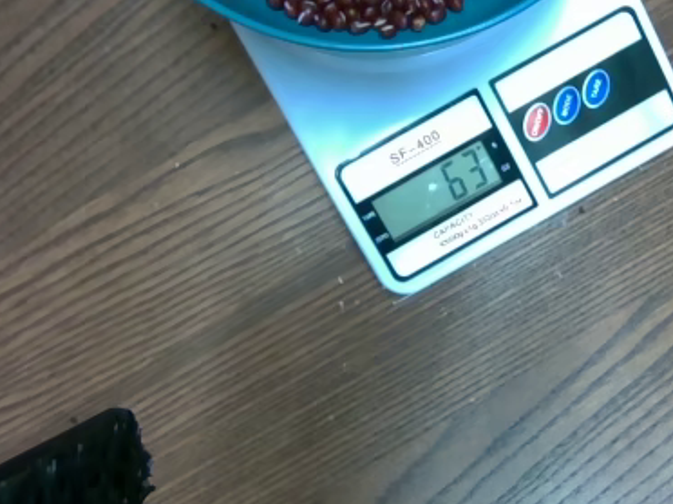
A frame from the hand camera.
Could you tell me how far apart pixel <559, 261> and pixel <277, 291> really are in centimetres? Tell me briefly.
Best guess: 12.6 centimetres.
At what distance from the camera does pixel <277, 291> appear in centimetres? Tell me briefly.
I'd say 26.7 centimetres.
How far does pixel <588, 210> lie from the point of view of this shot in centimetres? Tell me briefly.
The depth is 24.9 centimetres.
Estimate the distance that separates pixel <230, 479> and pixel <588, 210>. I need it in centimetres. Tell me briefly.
The distance is about 20.0 centimetres.
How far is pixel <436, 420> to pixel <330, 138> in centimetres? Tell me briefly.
Close to 13.2 centimetres.
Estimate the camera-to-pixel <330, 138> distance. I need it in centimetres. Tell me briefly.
I'd estimate 24.0 centimetres.
